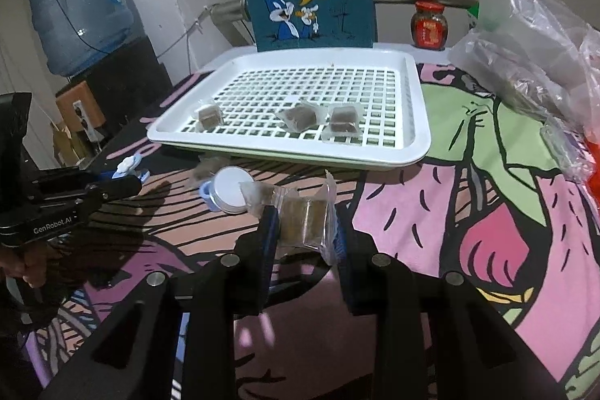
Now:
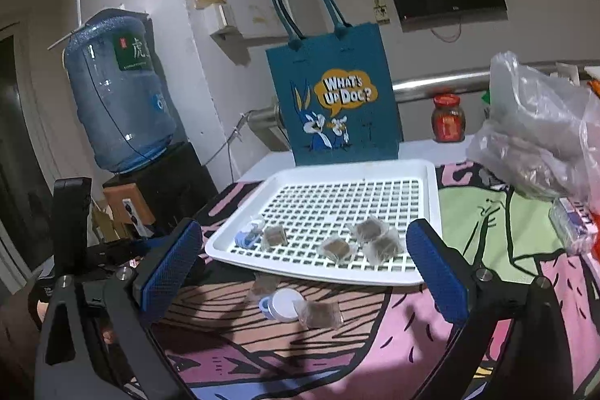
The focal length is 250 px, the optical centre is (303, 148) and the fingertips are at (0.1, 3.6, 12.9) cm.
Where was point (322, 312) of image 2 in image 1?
[276, 197]
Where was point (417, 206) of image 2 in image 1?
[394, 96]
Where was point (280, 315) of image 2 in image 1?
[225, 203]
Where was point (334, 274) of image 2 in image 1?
[292, 146]
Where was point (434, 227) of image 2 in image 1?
[416, 112]
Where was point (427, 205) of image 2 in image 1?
[406, 93]
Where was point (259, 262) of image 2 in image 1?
[205, 139]
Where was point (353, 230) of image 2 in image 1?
[318, 109]
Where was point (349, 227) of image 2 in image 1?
[313, 106]
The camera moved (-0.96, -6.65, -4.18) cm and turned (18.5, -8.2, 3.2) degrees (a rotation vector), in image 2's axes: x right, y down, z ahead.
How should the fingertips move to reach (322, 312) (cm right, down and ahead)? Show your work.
Match in image 1: (276, 197)
Lens distortion: too large to triangulate
Depth by eye ≈ 20.5 cm
Right of the camera ≈ 1.9 cm
Down from the camera ≈ 15.9 cm
From the fingertips = (right, down, depth) - fingertips = (1.9, 15.9, 20.5) - (0.1, 3.6, 12.9) = (1.8, 12.3, 7.6) cm
If I closed now, would that point be between the fingertips? no
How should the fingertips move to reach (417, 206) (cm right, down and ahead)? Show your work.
Match in image 1: (394, 96)
Lens distortion: too large to triangulate
Depth by eye ≈ 32.6 cm
Right of the camera ≈ 16.6 cm
Down from the camera ≈ 8.3 cm
From the fingertips = (right, down, depth) - fingertips = (16.6, 8.3, 32.6) - (0.1, 3.6, 12.9) = (16.5, 4.7, 19.7) cm
If I closed now, would that point be between the fingertips? no
